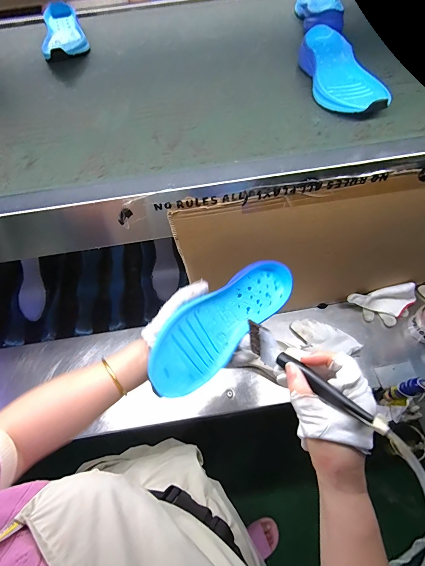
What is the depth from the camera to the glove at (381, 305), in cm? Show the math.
Opposite edges: (346, 300), (415, 286)
Actual size across the view ≈ 17.4 cm
Apparent size = sqrt((415 - 346)^2 + (300 - 286)^2) = 70 px
Focal length ≈ 290 px
Distance from the camera = focal length * actual size / apparent size = 290 * 17.4 / 70 = 72.1 cm
